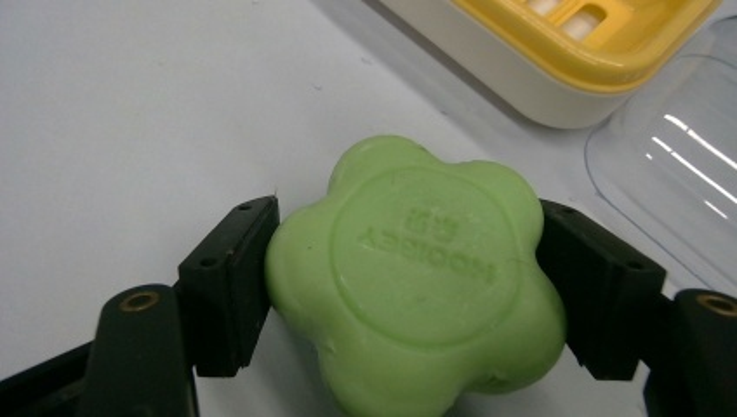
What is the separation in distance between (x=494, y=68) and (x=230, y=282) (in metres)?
0.108

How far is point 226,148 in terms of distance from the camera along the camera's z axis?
0.127 m

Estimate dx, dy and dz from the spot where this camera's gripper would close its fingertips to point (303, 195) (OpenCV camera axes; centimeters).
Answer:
(-3.0, -1.1, 1.0)

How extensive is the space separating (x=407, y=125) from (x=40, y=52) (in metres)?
0.136

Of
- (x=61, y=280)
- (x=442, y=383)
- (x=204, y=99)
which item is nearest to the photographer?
(x=442, y=383)

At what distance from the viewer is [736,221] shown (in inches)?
5.07

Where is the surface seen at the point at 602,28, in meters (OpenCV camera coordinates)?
(0.093, -0.072, 0.149)

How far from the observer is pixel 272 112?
13.4 centimetres

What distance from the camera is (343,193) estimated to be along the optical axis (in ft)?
0.234

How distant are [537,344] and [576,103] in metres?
0.084

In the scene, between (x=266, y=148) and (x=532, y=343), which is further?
(x=266, y=148)

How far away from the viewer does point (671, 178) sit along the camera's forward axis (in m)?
0.134

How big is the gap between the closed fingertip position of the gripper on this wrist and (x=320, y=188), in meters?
0.030

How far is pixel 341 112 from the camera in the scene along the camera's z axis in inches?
5.35

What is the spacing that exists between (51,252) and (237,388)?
68 mm

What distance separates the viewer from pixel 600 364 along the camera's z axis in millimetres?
69

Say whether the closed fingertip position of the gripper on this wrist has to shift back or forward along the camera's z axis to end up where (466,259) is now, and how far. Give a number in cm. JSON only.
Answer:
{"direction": "back", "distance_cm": 4.7}

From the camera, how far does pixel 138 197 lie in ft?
0.388

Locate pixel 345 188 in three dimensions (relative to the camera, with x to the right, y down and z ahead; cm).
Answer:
(-0.4, -0.4, 7.2)

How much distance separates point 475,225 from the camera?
0.066m

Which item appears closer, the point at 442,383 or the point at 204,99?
the point at 442,383

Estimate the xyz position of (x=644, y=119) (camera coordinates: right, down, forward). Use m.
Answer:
(0.106, -0.034, 0.143)

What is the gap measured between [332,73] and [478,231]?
99 millimetres

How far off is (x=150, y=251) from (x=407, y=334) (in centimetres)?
8.8

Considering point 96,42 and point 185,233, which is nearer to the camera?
point 185,233

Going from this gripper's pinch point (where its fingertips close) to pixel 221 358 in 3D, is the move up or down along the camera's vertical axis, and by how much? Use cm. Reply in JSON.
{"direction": "down", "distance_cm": 2.0}

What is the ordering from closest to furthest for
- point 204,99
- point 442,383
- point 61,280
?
point 442,383
point 61,280
point 204,99
